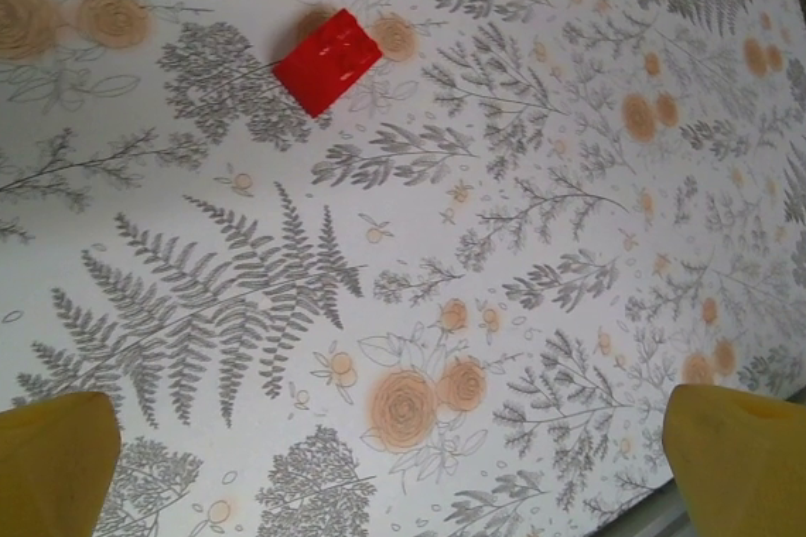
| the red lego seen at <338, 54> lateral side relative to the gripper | left |
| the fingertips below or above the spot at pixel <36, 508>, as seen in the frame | above |
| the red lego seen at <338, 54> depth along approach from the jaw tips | 0.21 meters |
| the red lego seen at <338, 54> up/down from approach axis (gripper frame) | 0.02 meters up |
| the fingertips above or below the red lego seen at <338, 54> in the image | below |
